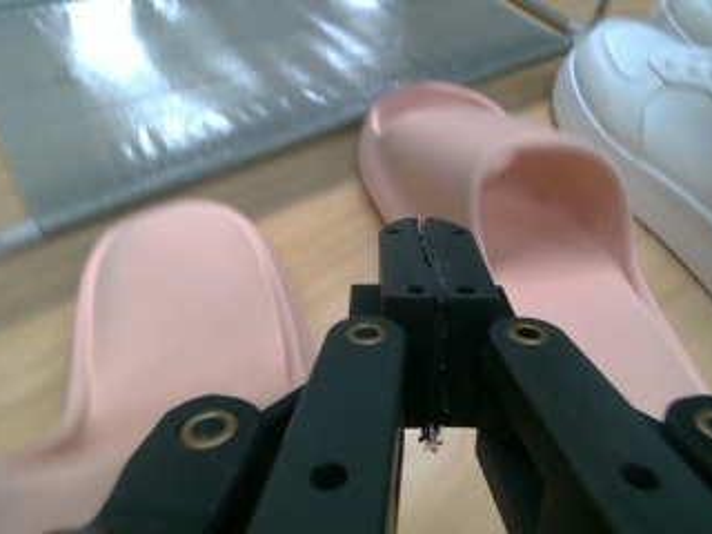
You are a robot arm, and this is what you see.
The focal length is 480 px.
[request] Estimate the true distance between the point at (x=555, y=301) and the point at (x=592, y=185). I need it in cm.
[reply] 5.8 centimeters.
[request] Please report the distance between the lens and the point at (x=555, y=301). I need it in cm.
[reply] 21.4 centimeters.
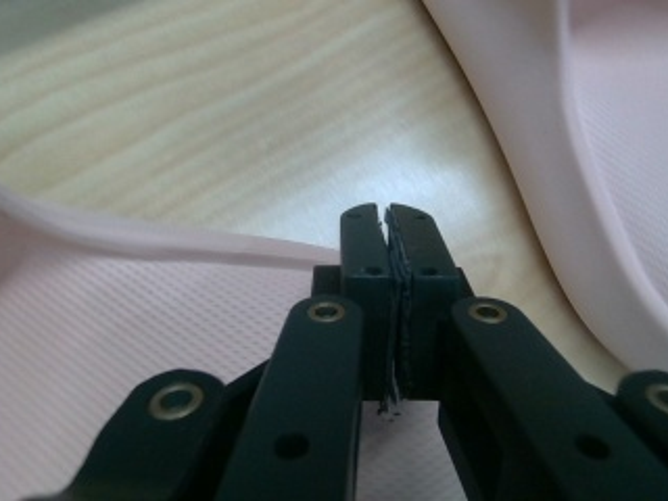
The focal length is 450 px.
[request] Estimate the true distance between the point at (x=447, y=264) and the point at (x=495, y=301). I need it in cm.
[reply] 1.2 centimeters.
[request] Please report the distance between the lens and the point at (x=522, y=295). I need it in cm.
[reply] 14.3 centimeters.
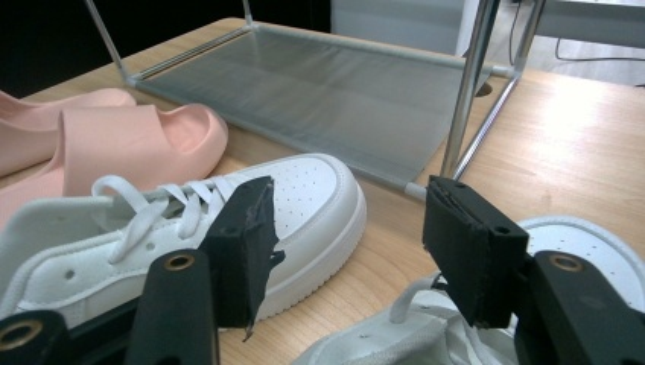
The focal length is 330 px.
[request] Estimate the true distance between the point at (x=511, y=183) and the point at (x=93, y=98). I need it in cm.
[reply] 48.1 centimeters.
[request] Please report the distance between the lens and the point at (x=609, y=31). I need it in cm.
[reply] 132.4 centimeters.
